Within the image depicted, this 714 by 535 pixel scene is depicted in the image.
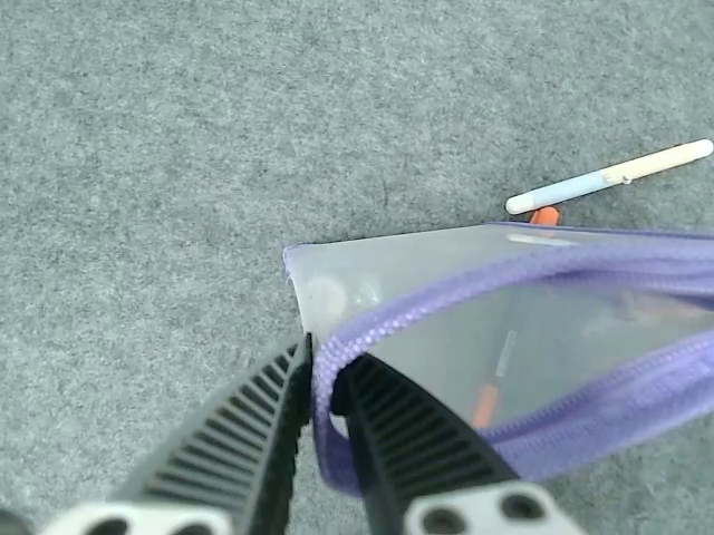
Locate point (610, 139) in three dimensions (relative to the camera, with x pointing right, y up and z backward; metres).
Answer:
(0.165, 0.083, -0.328)

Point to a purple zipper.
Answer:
(580, 273)

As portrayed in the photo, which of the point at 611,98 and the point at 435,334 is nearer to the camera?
the point at 435,334

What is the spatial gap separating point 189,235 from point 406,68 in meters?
0.17

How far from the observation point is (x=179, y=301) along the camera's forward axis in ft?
0.97

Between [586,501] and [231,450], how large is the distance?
0.27 m

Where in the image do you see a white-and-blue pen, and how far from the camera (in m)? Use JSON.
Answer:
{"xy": [608, 177], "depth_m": 0.314}

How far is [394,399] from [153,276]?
0.23 metres

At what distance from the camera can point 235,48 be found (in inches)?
12.81

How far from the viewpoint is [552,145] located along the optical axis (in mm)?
325

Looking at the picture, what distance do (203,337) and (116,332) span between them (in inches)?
1.95

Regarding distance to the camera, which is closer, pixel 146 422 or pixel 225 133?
pixel 146 422

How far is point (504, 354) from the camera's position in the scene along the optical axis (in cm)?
28.5

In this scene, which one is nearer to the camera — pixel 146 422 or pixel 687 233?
pixel 146 422

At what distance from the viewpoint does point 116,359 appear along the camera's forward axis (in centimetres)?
29.0

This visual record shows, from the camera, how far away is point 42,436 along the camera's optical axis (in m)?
0.28

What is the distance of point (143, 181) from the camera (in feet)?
1.01

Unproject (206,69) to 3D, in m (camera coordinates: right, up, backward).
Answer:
(-0.095, 0.127, -0.322)

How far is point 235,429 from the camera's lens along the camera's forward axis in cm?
9.5
